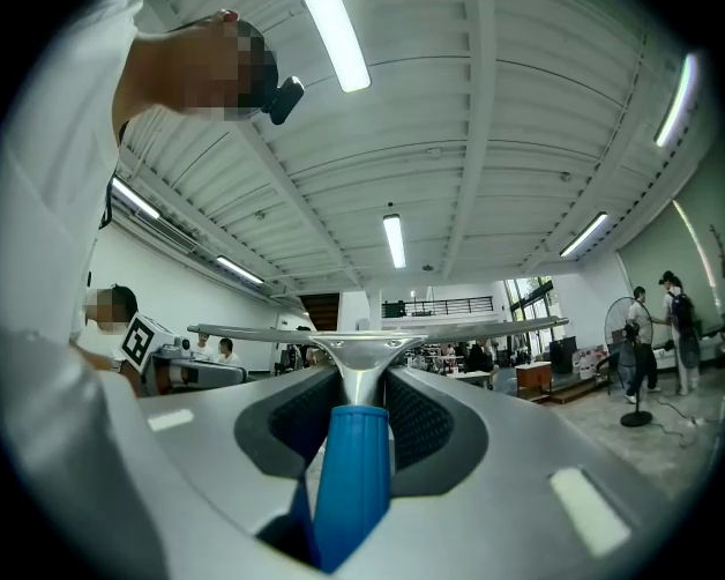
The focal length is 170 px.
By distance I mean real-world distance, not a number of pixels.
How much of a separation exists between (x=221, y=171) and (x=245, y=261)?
220.9 cm

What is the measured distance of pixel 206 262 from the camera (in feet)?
10.860

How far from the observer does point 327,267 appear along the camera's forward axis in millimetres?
3656

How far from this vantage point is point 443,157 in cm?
134.1

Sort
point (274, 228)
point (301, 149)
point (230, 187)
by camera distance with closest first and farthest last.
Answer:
point (301, 149) → point (230, 187) → point (274, 228)

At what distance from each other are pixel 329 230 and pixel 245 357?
430.9 centimetres

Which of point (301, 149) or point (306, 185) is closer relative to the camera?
point (301, 149)

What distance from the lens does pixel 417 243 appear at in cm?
270.8

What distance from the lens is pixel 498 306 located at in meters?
5.089

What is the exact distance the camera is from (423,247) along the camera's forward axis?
2.830 m

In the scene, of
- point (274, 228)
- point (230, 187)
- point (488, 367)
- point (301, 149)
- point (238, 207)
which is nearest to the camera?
point (301, 149)

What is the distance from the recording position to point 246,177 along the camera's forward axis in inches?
61.80

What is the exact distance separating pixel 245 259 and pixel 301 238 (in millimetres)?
1400

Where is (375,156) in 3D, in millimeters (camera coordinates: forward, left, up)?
(1416, -124, 1276)

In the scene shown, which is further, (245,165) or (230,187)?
(230,187)

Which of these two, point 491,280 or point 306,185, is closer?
point 306,185

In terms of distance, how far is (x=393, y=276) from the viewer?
12.687ft

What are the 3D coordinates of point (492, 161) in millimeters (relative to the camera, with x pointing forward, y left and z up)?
(1253, -1311, 1293)

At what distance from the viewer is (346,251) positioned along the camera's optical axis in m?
3.045

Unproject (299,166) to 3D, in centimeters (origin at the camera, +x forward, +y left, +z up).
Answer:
(152.1, 65.8, 127.0)

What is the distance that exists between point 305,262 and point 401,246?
6.871ft

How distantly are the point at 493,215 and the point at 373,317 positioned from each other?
2.849m

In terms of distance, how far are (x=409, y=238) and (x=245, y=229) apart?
266.2cm
